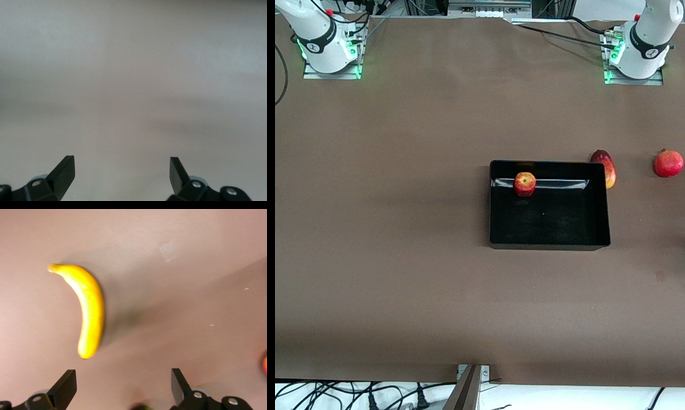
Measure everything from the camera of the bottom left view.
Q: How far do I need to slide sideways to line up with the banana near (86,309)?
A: 0.075 m left.
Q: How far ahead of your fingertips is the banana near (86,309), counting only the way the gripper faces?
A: Approx. 0.128 m.
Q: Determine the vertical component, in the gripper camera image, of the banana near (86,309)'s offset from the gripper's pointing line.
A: 0.054 m up.
